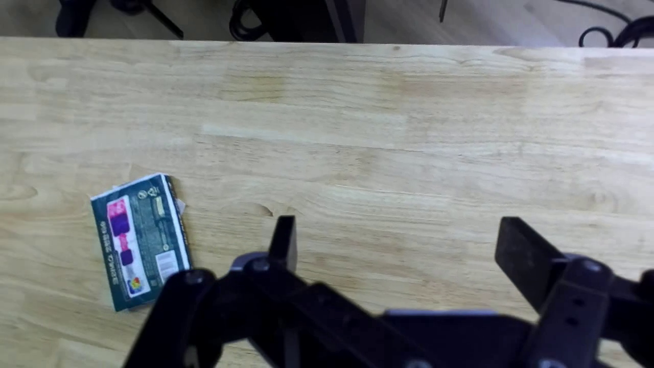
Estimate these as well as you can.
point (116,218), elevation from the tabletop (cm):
3.1
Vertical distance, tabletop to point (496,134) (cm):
0.0
